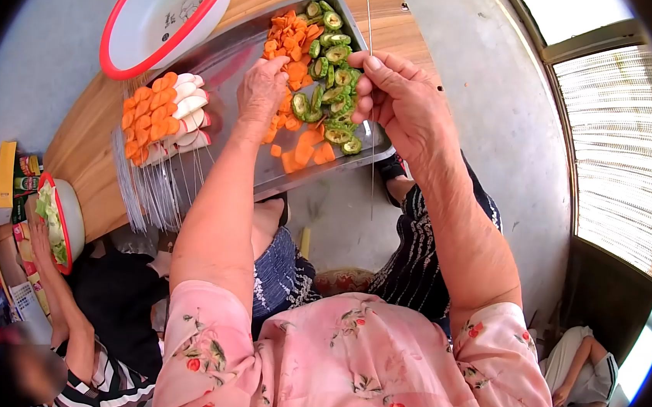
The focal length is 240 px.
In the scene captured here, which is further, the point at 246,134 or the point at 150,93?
the point at 150,93

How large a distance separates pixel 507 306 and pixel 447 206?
0.453ft

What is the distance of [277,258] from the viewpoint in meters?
0.347

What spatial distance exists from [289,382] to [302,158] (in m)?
0.329

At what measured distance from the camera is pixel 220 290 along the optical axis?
0.192m

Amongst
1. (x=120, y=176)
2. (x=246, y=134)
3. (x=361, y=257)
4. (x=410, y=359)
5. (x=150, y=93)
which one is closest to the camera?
(x=410, y=359)

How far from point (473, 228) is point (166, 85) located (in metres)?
0.520

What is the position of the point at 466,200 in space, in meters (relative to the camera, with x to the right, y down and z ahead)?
(0.129, -0.003, 0.192)

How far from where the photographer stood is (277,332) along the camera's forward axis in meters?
0.274

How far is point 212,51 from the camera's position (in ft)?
1.154

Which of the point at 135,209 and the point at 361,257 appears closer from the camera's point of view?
the point at 135,209

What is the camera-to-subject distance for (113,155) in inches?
16.75

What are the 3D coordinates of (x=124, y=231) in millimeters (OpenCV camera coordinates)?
(-907, 121, 778)

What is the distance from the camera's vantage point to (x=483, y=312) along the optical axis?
0.198 meters

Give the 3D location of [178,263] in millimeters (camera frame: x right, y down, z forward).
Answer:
(-145, 58, 197)

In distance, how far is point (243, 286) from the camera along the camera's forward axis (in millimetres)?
227

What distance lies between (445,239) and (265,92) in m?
0.281

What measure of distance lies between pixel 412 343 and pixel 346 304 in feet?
0.384

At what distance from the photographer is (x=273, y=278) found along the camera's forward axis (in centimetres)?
32.6

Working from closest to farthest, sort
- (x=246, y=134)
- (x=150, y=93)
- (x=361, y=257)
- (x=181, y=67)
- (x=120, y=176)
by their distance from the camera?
(x=246, y=134) → (x=150, y=93) → (x=181, y=67) → (x=120, y=176) → (x=361, y=257)

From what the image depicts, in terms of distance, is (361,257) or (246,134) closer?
(246,134)

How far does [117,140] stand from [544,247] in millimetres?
1541

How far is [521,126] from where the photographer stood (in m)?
0.619
